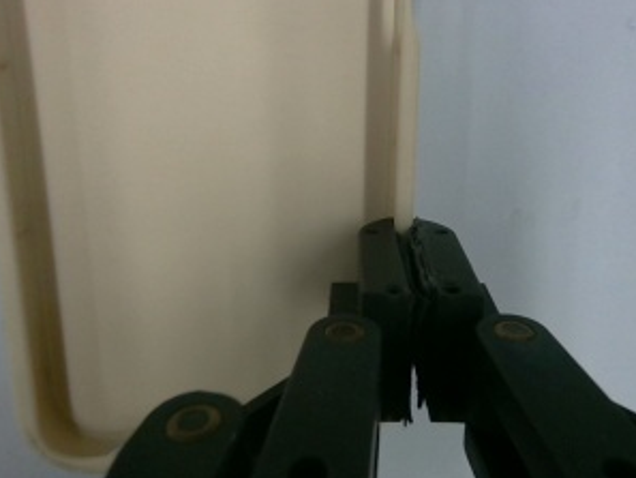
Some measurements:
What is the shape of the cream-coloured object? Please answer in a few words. Rectangular with rounded corners
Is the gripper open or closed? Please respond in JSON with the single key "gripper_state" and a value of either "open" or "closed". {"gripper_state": "closed"}
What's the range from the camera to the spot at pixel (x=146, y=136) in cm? About 8.9 cm
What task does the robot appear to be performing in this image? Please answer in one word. Grasping
